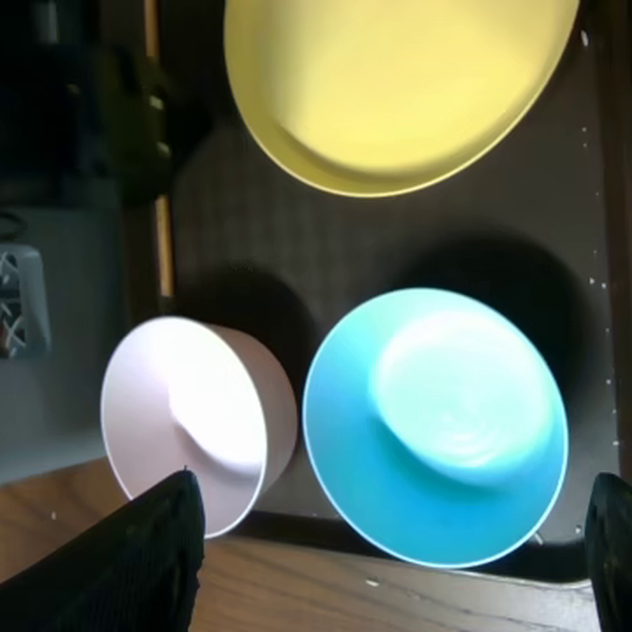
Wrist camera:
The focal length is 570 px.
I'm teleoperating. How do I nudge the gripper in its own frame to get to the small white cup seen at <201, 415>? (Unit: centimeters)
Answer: 11.7 cm to the left; 13.1 cm down; 22.0 cm forward
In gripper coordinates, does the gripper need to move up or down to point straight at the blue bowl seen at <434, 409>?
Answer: Down
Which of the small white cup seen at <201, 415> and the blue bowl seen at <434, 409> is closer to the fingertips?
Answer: The blue bowl
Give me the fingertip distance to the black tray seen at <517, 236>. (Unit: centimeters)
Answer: About 19.5 cm
